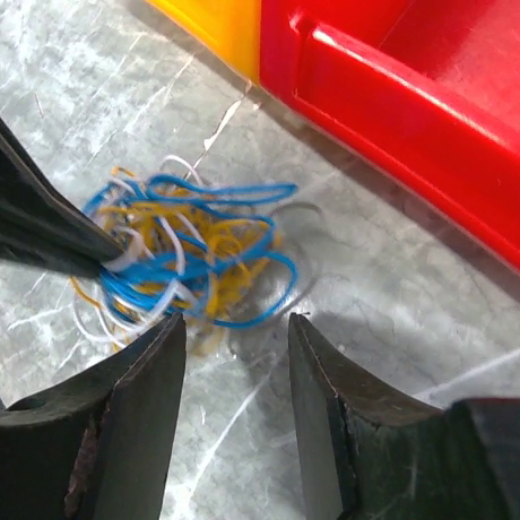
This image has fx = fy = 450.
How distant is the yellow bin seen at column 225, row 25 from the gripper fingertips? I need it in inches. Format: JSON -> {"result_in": 3.6}
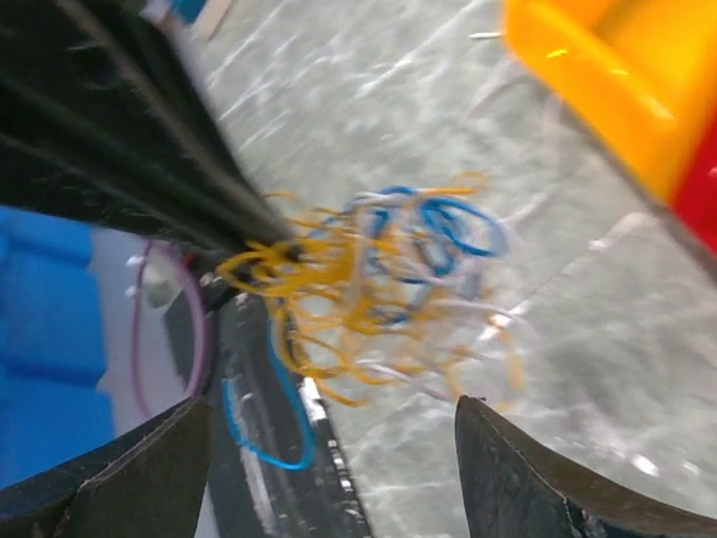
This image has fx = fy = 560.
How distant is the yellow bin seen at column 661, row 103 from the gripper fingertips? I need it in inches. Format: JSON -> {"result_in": 6.0}
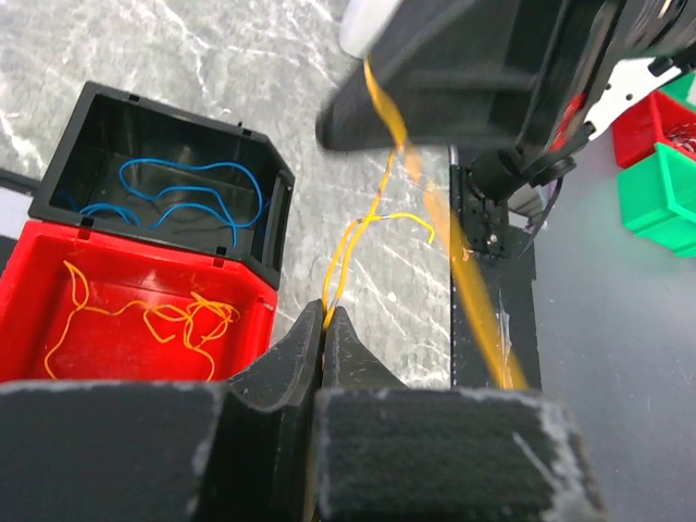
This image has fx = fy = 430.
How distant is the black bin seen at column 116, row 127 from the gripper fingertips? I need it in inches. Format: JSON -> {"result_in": 12.1}
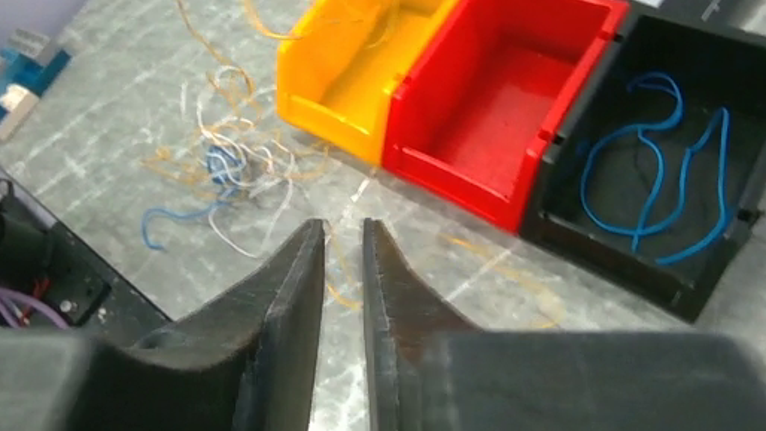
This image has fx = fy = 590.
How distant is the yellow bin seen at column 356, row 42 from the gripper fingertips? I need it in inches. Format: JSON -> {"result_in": 17.3}
